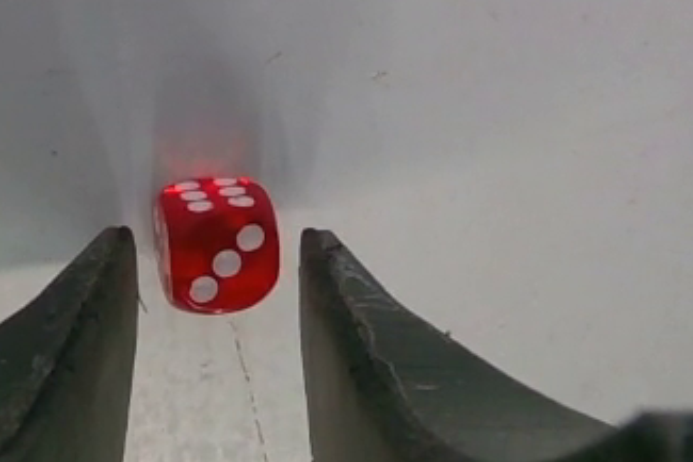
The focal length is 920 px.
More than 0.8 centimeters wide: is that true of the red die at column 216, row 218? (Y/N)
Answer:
Y
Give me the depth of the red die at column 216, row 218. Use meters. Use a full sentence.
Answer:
The camera is separated from the red die at column 216, row 218 by 0.140 meters.
